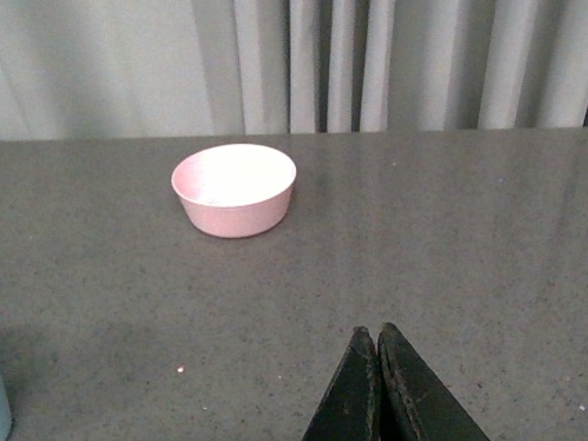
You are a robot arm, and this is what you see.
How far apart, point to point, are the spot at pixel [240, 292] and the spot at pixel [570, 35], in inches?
19.8
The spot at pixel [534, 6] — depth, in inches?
24.3
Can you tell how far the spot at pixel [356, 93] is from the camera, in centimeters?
70.6
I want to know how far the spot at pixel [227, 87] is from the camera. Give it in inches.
27.4
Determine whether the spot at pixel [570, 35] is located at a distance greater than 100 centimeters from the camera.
no
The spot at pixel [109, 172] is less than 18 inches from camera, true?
no
